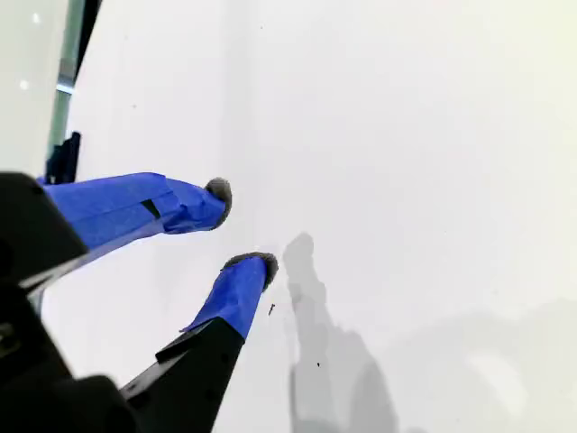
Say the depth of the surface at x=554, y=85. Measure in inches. About 4in.
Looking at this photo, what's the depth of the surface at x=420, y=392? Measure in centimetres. About 12cm.
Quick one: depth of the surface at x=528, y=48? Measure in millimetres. About 111mm.
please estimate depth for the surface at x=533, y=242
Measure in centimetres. About 10cm.
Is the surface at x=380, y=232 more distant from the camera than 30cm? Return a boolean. False
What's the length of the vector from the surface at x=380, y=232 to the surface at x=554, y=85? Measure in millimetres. About 65mm.
